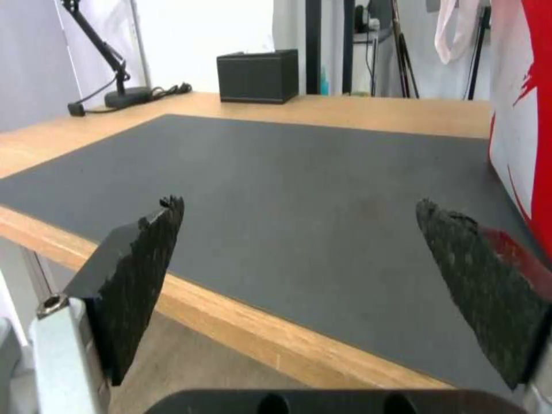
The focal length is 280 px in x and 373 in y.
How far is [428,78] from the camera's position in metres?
2.66

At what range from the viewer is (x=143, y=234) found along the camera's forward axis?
3.83 inches

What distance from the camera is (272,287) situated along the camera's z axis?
23.8cm

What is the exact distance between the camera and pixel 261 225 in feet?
1.01

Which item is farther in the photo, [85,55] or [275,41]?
[85,55]

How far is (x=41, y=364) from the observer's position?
61 millimetres

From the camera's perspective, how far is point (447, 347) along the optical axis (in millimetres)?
181

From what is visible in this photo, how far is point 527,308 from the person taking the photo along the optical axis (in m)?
0.08

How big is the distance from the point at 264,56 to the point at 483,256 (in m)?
0.72

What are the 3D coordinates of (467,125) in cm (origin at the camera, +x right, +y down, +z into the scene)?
(34.1, -11.0, 49.1)

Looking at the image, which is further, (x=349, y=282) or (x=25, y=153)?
(x=25, y=153)

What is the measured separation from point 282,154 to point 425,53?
2.75m

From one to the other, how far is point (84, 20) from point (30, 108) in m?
0.39

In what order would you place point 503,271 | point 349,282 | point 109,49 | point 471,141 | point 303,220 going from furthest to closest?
1. point 109,49
2. point 471,141
3. point 303,220
4. point 349,282
5. point 503,271

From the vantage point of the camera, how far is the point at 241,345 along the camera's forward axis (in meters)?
0.22

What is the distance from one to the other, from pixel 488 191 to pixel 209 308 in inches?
12.54

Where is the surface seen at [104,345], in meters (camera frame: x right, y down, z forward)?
(-0.048, 0.029, 0.078)

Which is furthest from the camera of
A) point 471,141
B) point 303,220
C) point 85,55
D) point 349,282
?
point 85,55

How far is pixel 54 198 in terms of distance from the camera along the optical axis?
0.41 meters

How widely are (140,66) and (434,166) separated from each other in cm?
104.9

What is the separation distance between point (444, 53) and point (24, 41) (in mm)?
2862

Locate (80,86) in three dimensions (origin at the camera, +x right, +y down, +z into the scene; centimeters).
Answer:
(-84.0, -39.1, 119.7)

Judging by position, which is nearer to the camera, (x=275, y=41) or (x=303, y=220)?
(x=303, y=220)
